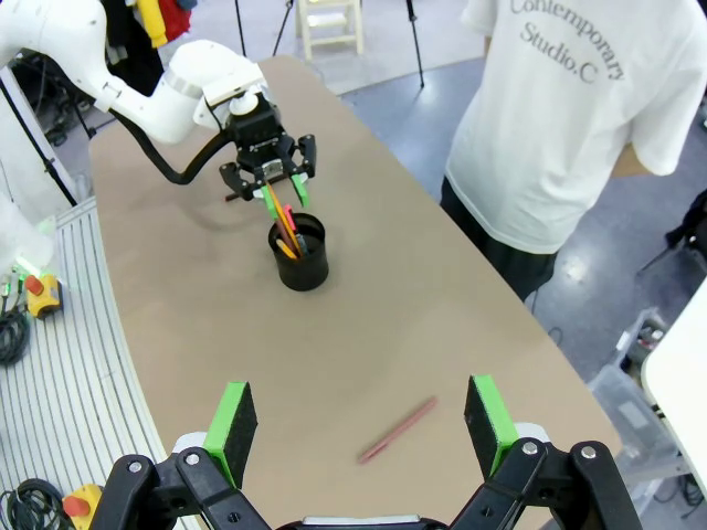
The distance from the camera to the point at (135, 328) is two feet.
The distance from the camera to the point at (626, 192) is seven feet.
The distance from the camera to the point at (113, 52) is five feet.
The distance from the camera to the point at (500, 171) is two feet.
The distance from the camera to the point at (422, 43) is nine feet.
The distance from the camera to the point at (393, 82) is eight feet.
